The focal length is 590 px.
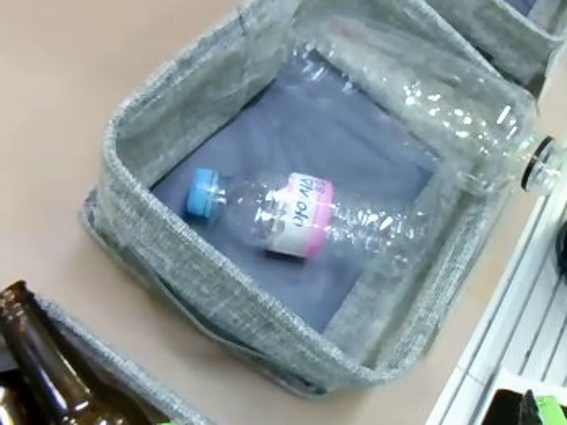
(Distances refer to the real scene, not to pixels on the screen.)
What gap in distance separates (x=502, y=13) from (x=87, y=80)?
37.1cm

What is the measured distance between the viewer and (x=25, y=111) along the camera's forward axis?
1.405 feet

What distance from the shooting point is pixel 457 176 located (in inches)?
19.34

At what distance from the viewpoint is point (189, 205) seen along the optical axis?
39.8cm

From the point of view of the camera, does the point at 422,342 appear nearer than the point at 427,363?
Yes

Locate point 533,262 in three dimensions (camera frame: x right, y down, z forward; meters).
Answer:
(0.300, 0.057, 0.666)

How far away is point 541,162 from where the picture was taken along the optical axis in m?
0.359

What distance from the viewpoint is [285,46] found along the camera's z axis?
0.452m

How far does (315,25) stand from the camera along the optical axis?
48.3cm

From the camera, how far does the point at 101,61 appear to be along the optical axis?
1.523 ft

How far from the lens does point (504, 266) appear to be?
0.484m

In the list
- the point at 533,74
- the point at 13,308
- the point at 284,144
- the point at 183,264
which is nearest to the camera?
the point at 13,308

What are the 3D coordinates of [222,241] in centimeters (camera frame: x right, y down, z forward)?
(-4.4, 2.0, 41.9)

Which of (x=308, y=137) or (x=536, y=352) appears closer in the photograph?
(x=308, y=137)

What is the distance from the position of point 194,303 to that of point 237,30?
6.89 inches

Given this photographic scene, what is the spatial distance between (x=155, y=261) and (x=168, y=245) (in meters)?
0.029

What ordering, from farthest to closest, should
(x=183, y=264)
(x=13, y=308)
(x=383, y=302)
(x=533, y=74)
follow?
(x=533, y=74)
(x=383, y=302)
(x=183, y=264)
(x=13, y=308)

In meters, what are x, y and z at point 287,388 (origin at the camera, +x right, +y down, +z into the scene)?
(0.002, 0.120, 0.394)

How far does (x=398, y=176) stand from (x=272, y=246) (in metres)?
0.139

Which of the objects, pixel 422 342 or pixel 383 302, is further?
pixel 383 302

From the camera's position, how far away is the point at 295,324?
307 mm

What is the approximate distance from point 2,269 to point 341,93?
1.000 feet

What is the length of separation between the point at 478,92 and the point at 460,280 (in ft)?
0.614
